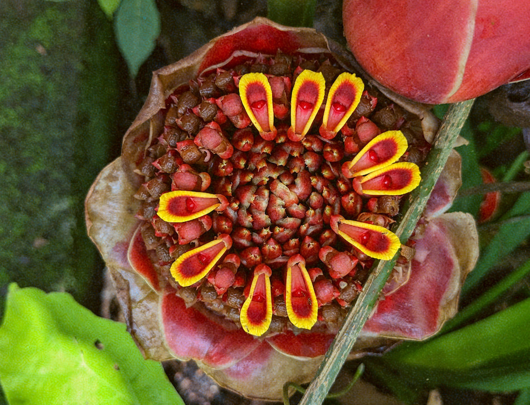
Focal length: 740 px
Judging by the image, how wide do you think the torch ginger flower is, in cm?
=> About 11.0 centimeters.
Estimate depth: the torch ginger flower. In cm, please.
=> Estimated at 20.5 centimeters.
